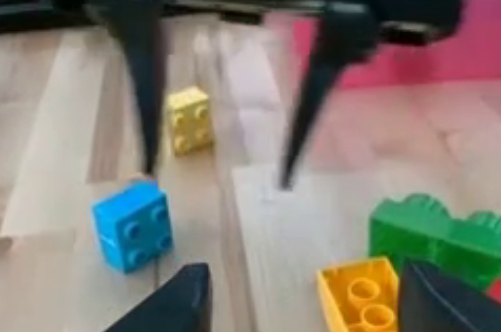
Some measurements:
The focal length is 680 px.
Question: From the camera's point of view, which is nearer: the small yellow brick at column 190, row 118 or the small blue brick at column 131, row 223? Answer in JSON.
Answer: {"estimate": "small blue brick"}

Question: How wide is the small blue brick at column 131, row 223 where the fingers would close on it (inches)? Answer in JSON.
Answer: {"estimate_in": 1.4}

